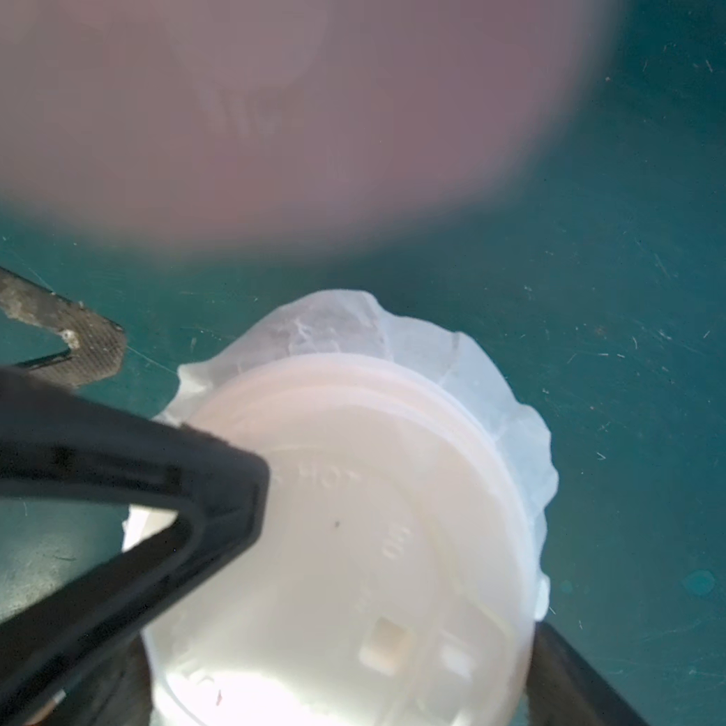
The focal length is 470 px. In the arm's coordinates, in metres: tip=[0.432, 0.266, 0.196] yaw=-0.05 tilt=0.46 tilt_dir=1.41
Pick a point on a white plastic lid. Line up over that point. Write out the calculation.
White plastic lid: at (337, 664)
Going straight down, the gripper lands at: (328, 669)
Gap right in the picture ≈ 0.001 m
Gap up in the picture ≈ 0.004 m
Picture right, in the arm's axes = (cos(yaw), sin(yaw)) = (cos(-0.05), sin(-0.05)) = (0.999, -0.050)
Picture up, in the arm's axes = (-sin(yaw), cos(yaw)) = (0.050, 0.999)
Move = gap right × picture right + gap up × picture up = 0.001 × (0.999, -0.050) + 0.004 × (0.050, 0.999) = (0.001, 0.004) m
Target = tip + move = (0.432, 0.266) + (0.001, 0.004) = (0.433, 0.270) m
Distance to move = √(0.001² + 0.004²) = 0.004 m
Lined up before moving (within 0.02 m)? 0.004 < 0.02, so yes
